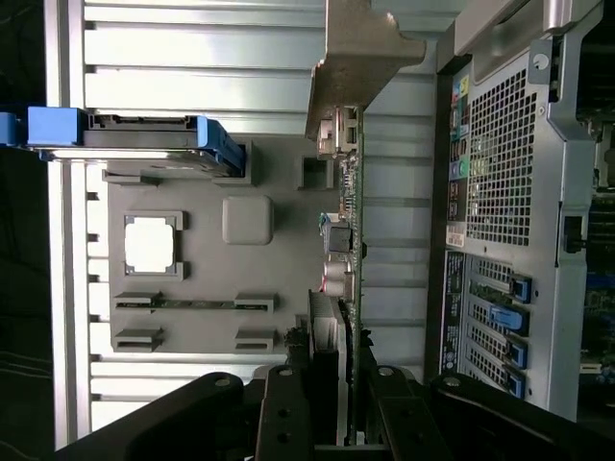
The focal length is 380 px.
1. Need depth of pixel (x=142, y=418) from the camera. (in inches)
I'd estimate 3.3 inches.
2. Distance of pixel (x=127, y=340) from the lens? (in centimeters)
I'd say 34.2 centimeters.
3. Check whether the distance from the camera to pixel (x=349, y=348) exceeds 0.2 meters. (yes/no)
no
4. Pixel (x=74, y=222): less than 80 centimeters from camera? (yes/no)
yes
